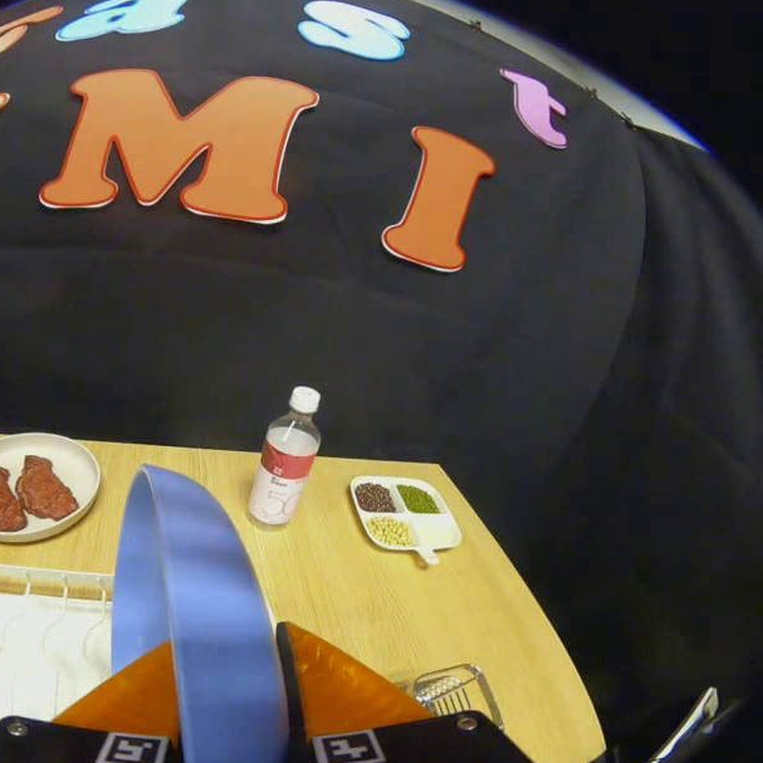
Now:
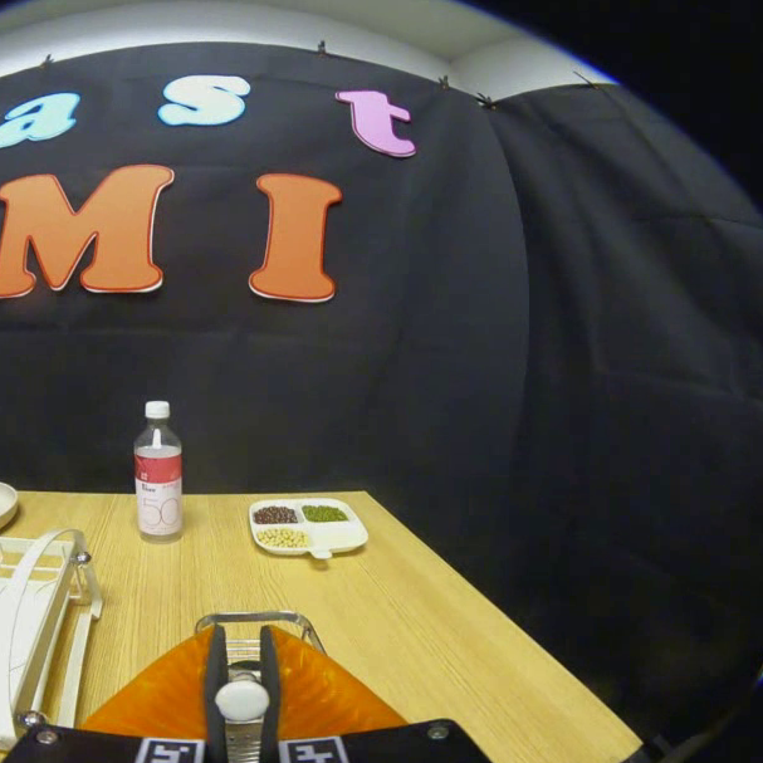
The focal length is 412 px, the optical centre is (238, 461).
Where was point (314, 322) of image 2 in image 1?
[436, 291]
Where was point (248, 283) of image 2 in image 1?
[381, 237]
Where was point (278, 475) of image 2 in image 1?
[358, 433]
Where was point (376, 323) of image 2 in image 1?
[490, 304]
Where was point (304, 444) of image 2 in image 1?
[390, 409]
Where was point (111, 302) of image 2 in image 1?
[216, 228]
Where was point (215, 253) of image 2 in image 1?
[351, 196]
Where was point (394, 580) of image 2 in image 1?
[480, 586]
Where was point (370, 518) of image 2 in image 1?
[455, 509]
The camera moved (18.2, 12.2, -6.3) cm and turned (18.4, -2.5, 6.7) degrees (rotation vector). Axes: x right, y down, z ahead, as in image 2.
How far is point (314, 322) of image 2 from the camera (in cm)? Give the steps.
In image 1: (436, 291)
Lens distortion: too large to triangulate
Depth by eye ≈ 68.6 cm
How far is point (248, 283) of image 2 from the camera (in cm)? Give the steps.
In image 1: (381, 237)
Lens distortion: too large to triangulate
Depth by eye ≈ 65.4 cm
